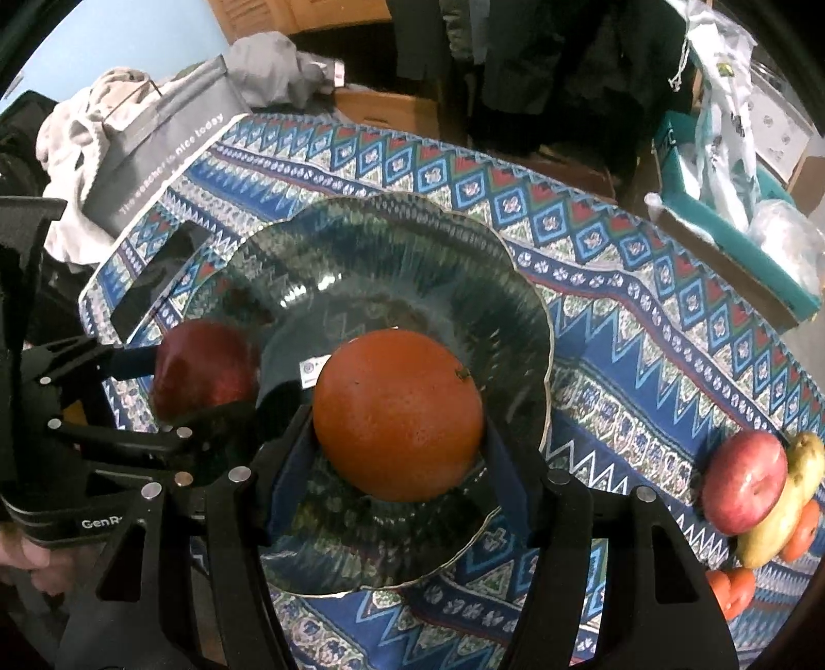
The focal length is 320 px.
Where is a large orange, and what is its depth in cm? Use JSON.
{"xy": [396, 405], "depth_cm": 9.7}
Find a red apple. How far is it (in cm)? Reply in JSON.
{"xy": [204, 364], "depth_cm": 13.9}
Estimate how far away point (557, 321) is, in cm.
17.9
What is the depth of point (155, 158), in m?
0.33
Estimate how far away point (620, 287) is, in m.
0.16
